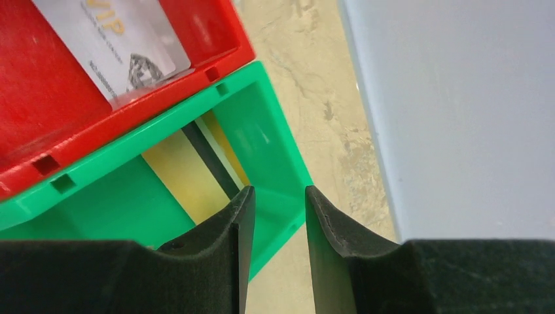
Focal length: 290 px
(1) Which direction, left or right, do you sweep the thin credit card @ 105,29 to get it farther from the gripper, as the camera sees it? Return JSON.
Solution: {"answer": "left"}
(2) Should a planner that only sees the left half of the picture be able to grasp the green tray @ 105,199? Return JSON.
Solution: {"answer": "yes"}
